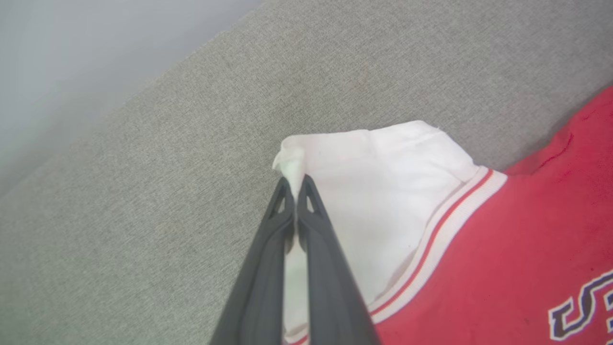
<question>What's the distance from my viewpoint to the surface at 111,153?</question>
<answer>7.4 in or so.</answer>
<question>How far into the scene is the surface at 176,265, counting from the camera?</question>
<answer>The camera is 6.4 in from the surface at 176,265.</answer>
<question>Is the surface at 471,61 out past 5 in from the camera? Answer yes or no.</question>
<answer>yes</answer>
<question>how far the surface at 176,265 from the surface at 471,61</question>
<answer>Looks like 10.4 in.</answer>
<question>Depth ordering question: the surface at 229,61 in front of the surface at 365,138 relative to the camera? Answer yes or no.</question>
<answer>no</answer>
